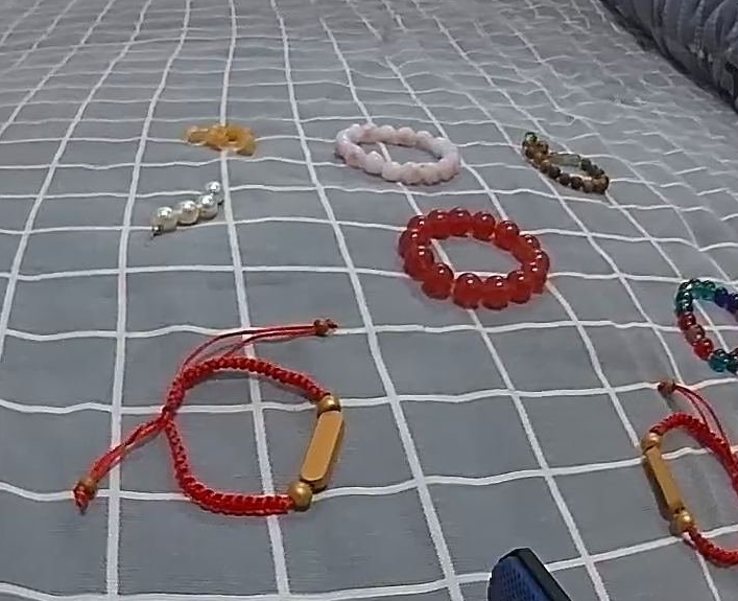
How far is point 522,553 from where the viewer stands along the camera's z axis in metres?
0.108

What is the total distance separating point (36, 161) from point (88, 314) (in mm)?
156

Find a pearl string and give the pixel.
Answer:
(189, 212)

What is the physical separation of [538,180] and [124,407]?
29.2cm

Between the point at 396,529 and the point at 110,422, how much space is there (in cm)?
10.4

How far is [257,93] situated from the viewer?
18.34 inches

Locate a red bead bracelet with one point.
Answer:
(474,259)

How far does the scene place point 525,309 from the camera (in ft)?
0.952

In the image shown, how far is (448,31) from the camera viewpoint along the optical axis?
27.96 inches

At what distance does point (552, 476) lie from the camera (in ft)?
0.715

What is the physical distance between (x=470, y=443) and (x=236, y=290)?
0.115 metres

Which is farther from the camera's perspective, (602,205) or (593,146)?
(593,146)

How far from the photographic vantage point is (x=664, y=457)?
23.5 cm

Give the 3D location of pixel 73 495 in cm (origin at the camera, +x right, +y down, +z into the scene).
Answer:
(-9.1, 6.0, 17.8)

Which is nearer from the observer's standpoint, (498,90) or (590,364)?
(590,364)

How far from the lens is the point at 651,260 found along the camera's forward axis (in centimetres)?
35.1

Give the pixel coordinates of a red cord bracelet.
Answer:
(255, 435)

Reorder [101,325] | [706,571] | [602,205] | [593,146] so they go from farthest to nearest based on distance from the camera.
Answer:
[593,146] → [602,205] → [101,325] → [706,571]

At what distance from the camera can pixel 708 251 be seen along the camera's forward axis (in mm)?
378

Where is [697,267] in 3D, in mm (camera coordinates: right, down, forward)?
(204, -26, 359)
